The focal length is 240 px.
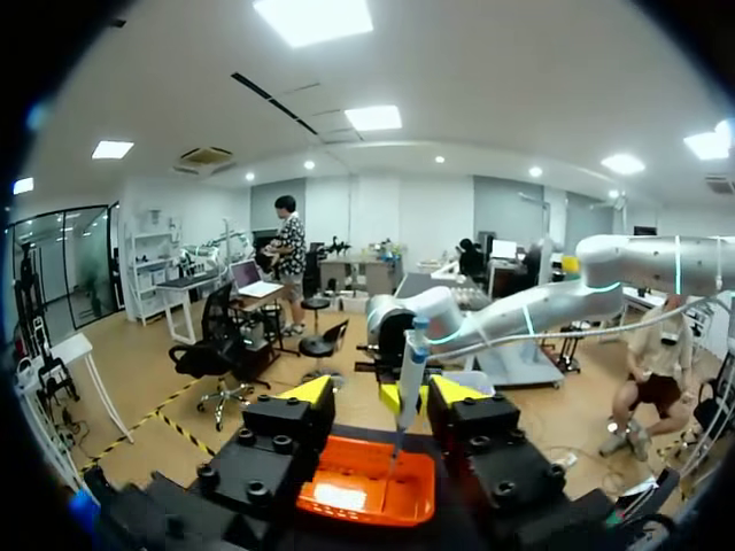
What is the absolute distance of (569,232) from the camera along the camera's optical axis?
14.230 feet

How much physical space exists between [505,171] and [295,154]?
382.7 cm

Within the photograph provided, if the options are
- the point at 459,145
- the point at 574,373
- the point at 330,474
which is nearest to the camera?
the point at 330,474

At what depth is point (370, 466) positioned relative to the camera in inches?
15.53

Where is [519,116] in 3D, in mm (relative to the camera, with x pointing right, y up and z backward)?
(1553, 1898, -1870)

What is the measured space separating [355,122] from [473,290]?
7.683 feet

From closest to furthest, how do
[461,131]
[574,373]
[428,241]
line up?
1. [574,373]
2. [461,131]
3. [428,241]

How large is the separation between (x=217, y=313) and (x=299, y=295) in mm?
1389

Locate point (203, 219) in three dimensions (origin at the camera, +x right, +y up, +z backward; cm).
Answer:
(-371.6, 143.3, -403.6)

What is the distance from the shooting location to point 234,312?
1650 millimetres

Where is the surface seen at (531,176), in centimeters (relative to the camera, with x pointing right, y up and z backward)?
(303.6, 223.2, -383.0)

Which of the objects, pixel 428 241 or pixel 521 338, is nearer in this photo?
pixel 521 338

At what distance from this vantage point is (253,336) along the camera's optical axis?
7.359ft

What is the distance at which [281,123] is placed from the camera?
7.537ft

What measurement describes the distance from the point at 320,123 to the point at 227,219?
5.371ft

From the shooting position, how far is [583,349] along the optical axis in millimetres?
2248

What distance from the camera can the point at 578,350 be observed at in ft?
7.353

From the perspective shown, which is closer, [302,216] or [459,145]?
[459,145]

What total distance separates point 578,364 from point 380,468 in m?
2.712

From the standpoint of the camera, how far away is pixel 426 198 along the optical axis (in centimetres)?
477.5

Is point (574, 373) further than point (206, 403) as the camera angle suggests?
Yes

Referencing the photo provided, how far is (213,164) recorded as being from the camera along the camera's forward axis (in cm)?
313.1

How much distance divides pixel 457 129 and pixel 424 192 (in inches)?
85.66
